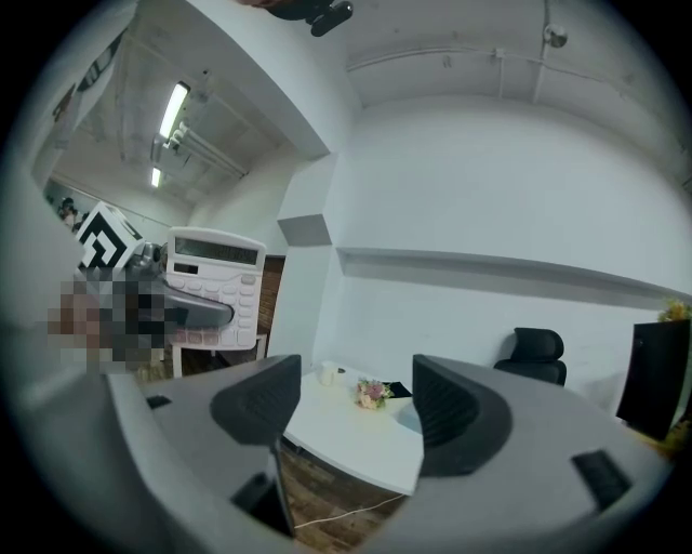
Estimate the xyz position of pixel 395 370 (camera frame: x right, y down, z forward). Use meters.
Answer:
(0.269, 0.559, 0.853)

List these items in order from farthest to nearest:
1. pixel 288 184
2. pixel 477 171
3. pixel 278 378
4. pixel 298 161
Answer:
1. pixel 288 184
2. pixel 298 161
3. pixel 477 171
4. pixel 278 378

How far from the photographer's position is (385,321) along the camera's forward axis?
0.953 m

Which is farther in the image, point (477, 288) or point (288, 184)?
point (288, 184)

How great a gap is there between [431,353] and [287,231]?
3.975 feet

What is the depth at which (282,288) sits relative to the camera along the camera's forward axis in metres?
1.118

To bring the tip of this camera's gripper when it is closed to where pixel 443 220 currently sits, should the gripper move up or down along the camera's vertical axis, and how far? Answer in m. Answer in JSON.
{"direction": "up", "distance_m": 0.344}

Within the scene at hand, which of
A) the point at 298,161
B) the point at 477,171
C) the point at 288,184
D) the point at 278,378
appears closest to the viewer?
the point at 278,378

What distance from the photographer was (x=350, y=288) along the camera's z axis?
3.617ft

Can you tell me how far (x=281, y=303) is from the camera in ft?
3.586

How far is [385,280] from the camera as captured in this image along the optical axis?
1012 mm

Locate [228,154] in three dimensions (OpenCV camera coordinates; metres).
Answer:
(-2.095, -2.102, 2.060)

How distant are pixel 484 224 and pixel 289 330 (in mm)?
1301

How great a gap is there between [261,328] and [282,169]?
1.827m

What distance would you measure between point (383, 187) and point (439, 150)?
1.591 ft

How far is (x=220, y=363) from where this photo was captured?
158.6 cm

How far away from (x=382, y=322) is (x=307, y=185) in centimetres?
103.4

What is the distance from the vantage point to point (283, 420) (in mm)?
66

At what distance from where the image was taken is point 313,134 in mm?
879

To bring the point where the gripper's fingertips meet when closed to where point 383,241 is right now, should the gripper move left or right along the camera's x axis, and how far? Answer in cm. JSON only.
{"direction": "right", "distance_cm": 20.0}

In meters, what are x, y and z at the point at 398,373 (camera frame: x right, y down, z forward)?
(0.287, 0.575, 0.841)

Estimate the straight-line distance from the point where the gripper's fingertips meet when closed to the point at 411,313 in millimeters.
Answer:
893

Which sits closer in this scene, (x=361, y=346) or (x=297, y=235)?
(x=361, y=346)

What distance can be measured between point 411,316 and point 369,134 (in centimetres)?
150.5

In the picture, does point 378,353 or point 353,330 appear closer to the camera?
point 378,353

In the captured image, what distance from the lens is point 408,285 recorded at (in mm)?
945

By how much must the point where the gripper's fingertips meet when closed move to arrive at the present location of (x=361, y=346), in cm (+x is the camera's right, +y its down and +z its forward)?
(8.6, 40.0, 86.7)
